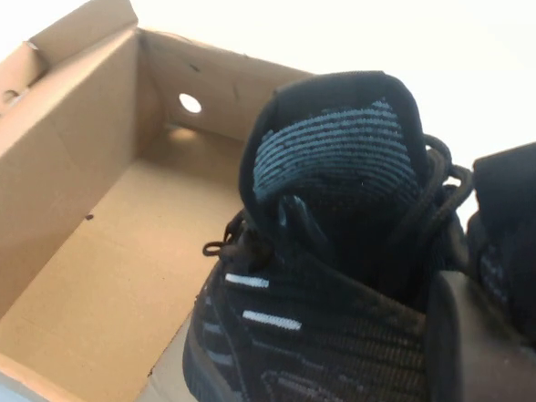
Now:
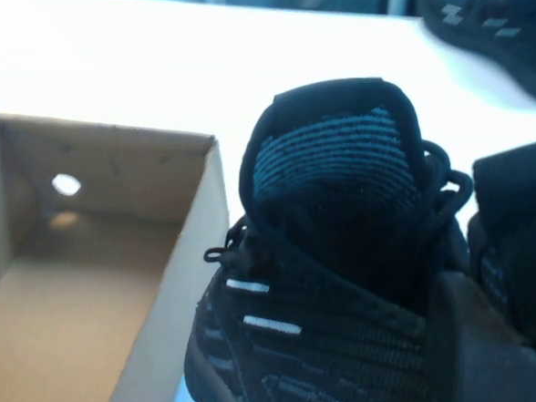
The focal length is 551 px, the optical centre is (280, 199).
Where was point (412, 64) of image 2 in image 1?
out of view
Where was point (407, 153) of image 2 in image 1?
moved
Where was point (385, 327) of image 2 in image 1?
moved
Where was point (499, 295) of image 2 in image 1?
on the gripper
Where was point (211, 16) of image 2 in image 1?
out of view
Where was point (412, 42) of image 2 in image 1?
out of view
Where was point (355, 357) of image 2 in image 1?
moved
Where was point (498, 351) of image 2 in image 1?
on the gripper
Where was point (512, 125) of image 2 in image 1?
out of view
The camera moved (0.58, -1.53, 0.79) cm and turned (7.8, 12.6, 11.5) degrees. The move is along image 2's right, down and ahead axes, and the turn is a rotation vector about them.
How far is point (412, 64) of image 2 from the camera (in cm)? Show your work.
Same point in image 1: out of view, so can't triangulate
Estimated depth ≈ 74.5 cm
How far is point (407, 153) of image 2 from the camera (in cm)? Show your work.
Same point in image 1: it moved, so can't triangulate
Estimated depth ≈ 15.2 cm
